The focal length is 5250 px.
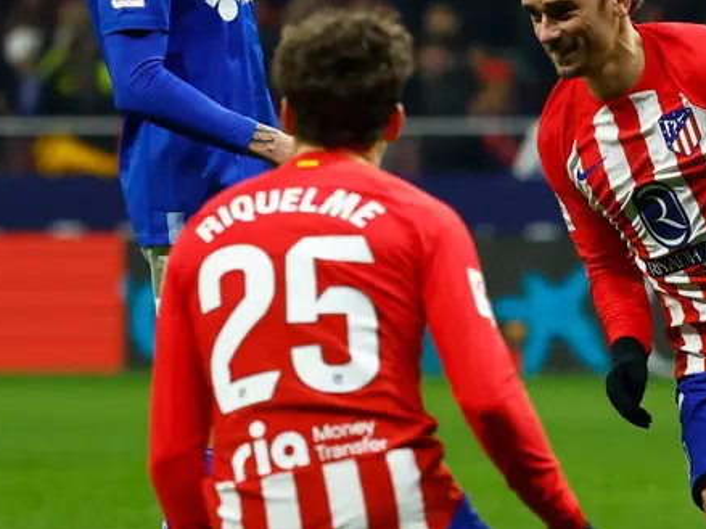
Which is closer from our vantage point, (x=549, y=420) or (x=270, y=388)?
(x=270, y=388)

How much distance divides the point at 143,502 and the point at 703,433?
11.8 metres

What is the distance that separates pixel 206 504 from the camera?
9.94m

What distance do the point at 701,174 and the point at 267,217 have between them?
123 inches

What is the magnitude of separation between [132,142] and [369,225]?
14.1ft

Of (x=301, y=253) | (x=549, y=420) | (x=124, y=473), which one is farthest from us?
(x=549, y=420)

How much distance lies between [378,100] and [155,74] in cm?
321

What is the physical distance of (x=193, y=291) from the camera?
9.60 m

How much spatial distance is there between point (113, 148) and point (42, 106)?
84.6 inches

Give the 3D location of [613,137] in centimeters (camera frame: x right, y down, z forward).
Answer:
(62, -30, 1257)

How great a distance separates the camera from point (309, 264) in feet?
30.8

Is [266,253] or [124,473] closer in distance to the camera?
[266,253]

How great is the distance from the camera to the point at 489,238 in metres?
37.4

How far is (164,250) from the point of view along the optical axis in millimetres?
13633

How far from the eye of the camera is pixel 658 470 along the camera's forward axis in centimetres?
2630

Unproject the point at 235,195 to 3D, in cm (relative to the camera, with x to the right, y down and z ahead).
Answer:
(-22, -13, 967)

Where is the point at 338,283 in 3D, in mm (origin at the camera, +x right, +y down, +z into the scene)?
(-26, 34, 9369)

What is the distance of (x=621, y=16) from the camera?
1253 centimetres

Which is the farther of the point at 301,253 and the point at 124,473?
the point at 124,473

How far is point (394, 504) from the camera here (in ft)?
30.9

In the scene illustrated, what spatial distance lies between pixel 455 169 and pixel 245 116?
2552 centimetres

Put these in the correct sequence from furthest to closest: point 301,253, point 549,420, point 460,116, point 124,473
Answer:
point 460,116, point 549,420, point 124,473, point 301,253

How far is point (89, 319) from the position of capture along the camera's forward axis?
38.8 meters
